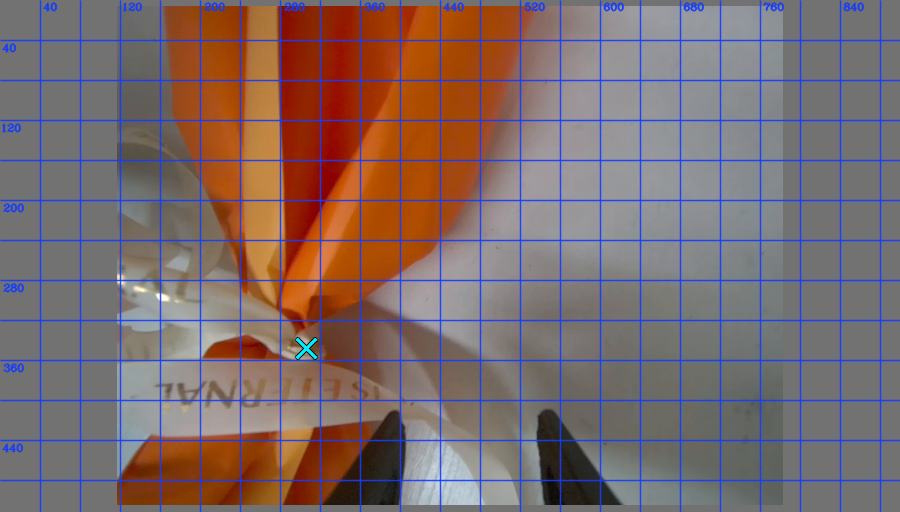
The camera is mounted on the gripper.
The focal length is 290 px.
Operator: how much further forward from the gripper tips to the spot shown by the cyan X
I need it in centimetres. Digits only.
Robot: 3.3
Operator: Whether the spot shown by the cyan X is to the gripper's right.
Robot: no
